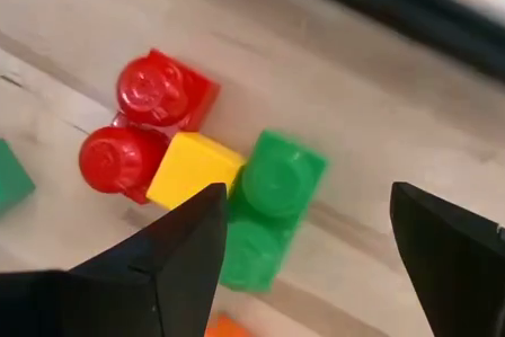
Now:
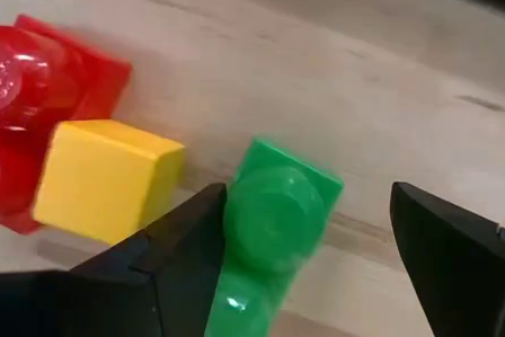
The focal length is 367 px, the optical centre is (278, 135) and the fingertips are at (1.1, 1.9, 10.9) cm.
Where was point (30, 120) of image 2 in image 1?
[160, 121]
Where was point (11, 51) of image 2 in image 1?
[158, 75]
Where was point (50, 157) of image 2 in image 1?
[166, 153]
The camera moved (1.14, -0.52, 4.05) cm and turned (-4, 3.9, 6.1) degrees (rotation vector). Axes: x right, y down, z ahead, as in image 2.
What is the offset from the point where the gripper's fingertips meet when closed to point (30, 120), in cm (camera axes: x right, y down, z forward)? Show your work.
Match in image 1: (160, 121)
Lens distortion: small
Corrected for the turn = (160, 121) rotated by (4, -3.9, -6.1) degrees = (129, 109)
Disparity in x = 129 - 30 = 99 px
Pixels from centre = 129 - 278 = -149 px
Depth = (focal length × move right - pixels from centre × move ahead) / disparity = (367 × 1.14 - (-149) × 4.05) / 99 = (418.38 - (-603.45)) / 99 = 1021.83 / 99 = 10.3 cm
Right of the camera = (x - centre x) × depth / focal length = (30 - 278) × 10.3 / 367 = -7.0 cm
Down from the camera = (y - centre y) × depth / focal length = (120 - 135) × 10.3 / 367 = -0.4 cm
Offset = (right, down, depth) - fingertips = (-7.0, -0.4, 10.3) - (1.1, 1.9, 10.9) = (-8.1, -2.3, -0.6) cm
Between the fingers? no
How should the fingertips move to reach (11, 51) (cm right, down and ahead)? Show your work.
Match in image 1: (158, 75)
Lens distortion: small
Corrected for the turn = (158, 75) rotated by (4, -3.9, -6.1) degrees = (121, 62)
Disparity in x = 121 - 11 = 110 px
Pixels from centre = 121 - 278 = -157 px
Depth = (focal length × move right - pixels from centre × move ahead) / disparity = (367 × 1.14 - (-157) × 4.05) / 110 = (418.38 - (-635.85)) / 110 = 1054.23 / 110 = 9.6 cm
Right of the camera = (x - centre x) × depth / focal length = (11 - 278) × 9.6 / 367 = -7.0 cm
Down from the camera = (y - centre y) × depth / focal length = (51 - 135) × 9.6 / 367 = -2.2 cm
Offset = (right, down, depth) - fingertips = (-7.0, -2.2, 9.6) - (1.1, 1.9, 10.9) = (-8.1, -4.1, -1.3) cm
Between the fingers? no
